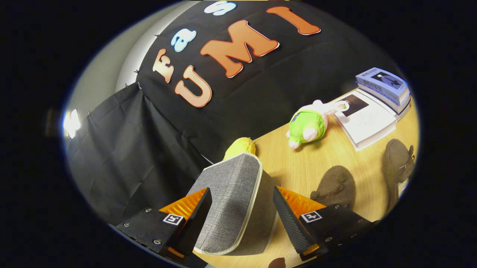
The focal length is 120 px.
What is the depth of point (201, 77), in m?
0.650
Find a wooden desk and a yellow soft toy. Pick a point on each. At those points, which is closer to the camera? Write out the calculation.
Wooden desk: at (298, 163), depth ≈ 34.1 cm
Yellow soft toy: at (240, 147), depth ≈ 52.5 cm
Compare the depths: 34.1 < 52.5
Closer to the camera: wooden desk
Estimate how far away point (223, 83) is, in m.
0.639
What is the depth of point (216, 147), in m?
1.046
